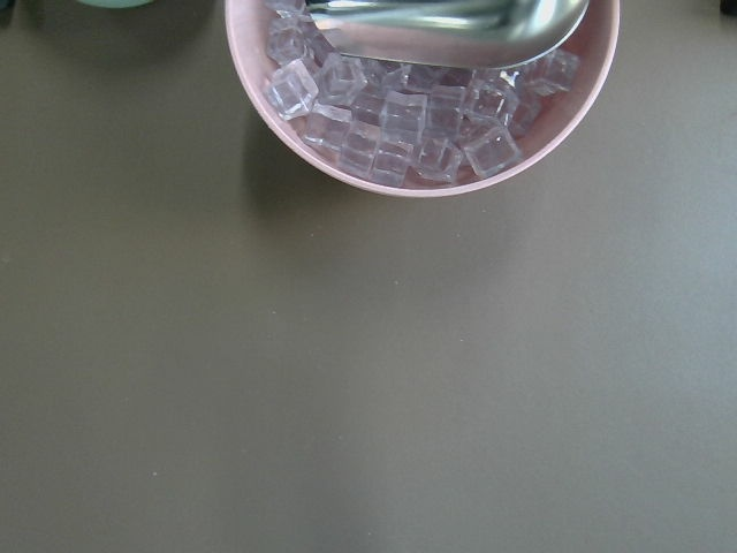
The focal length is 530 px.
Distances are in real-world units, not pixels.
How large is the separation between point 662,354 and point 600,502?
0.107 meters

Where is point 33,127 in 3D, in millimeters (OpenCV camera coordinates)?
(-234, -103, 369)

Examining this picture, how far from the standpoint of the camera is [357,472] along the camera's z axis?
35.4 cm

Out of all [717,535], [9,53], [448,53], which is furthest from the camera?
[9,53]

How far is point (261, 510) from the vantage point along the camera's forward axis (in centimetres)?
35.3

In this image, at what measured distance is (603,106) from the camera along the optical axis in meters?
0.367

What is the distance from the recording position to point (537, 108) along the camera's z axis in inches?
12.20

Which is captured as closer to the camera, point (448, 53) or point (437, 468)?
point (448, 53)

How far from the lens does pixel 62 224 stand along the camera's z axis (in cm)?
36.6

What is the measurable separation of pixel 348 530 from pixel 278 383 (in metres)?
0.108

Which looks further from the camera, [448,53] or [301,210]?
[301,210]

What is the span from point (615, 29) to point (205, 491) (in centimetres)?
36.8

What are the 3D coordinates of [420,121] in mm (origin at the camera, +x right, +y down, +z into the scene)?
(30, -90, 313)

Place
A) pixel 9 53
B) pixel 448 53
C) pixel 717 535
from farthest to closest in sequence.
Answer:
1. pixel 9 53
2. pixel 717 535
3. pixel 448 53

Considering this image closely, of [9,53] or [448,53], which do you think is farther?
[9,53]

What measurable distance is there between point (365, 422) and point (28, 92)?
0.327 meters

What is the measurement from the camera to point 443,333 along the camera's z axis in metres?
0.359

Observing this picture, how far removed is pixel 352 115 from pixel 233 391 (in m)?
0.196

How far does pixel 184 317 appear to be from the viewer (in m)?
0.361

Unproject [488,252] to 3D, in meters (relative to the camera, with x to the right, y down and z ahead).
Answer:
(0.081, -0.015, 0.362)

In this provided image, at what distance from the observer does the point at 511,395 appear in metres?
0.356

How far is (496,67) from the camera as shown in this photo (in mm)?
287

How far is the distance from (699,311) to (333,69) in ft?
0.941
